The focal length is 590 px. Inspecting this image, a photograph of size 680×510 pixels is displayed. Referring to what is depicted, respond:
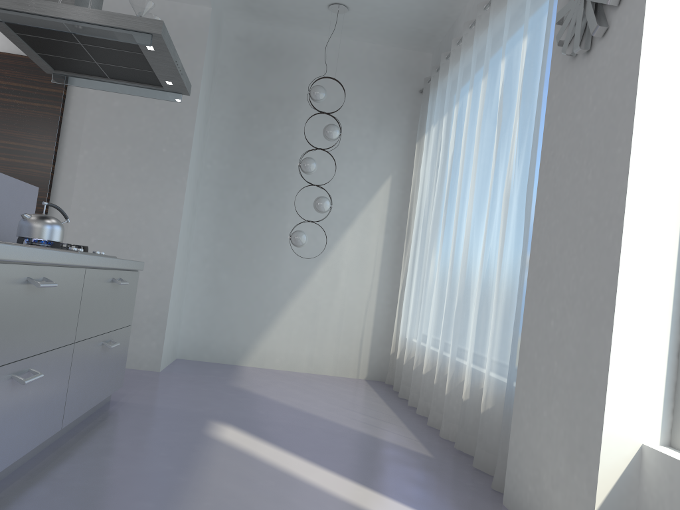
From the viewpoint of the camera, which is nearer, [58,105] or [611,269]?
[611,269]

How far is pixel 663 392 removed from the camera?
2.06 m

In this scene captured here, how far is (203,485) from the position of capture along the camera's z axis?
8.21 feet

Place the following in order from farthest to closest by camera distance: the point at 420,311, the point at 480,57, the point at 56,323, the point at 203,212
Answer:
the point at 203,212 > the point at 420,311 > the point at 480,57 > the point at 56,323

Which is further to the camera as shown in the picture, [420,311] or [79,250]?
[420,311]

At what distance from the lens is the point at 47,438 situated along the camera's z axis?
256 centimetres

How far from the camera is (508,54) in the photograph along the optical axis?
11.9 feet

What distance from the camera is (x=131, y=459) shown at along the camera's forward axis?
2705mm

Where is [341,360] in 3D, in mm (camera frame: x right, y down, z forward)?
(17, 1086, 6040)

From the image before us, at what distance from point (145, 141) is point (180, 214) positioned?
0.70m

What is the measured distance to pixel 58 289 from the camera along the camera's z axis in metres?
2.45

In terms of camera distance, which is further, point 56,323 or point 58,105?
point 58,105

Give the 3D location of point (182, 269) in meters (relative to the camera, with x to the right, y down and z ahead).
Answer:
(-1.47, 0.14, 5.51)

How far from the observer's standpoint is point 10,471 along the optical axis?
235 centimetres

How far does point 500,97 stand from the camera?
11.9ft

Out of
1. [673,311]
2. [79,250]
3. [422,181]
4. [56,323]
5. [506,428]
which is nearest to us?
[673,311]

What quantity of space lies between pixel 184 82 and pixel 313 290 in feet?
9.44

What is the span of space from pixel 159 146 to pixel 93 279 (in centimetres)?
245

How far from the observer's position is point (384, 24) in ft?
18.9

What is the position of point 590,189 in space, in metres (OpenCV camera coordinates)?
(0.99, -0.26, 2.33)

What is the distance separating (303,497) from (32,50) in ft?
9.46

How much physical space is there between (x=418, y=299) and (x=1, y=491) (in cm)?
357

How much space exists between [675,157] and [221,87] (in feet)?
15.8
